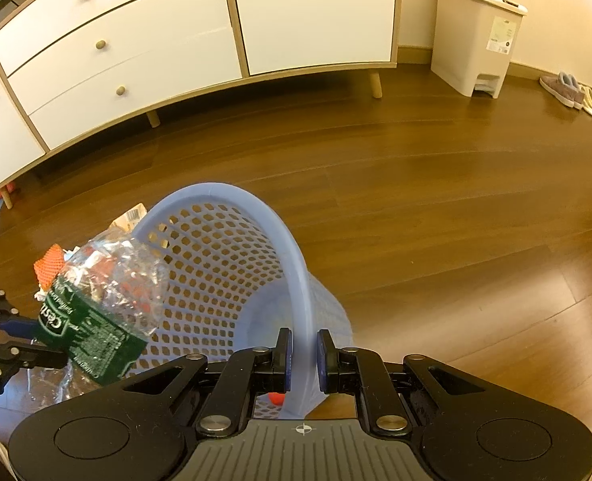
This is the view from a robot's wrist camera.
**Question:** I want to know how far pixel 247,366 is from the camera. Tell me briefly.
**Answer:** From where the picture was taken, pixel 247,366 is about 0.081 meters away.

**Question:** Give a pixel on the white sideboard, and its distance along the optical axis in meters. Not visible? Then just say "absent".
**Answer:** 144,47, 0.586 meters

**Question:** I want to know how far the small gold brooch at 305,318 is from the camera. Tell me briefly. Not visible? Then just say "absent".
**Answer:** absent

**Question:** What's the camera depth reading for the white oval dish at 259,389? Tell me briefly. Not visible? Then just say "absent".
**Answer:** absent

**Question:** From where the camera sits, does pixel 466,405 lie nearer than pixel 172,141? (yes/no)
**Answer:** yes

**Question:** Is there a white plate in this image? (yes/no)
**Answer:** no

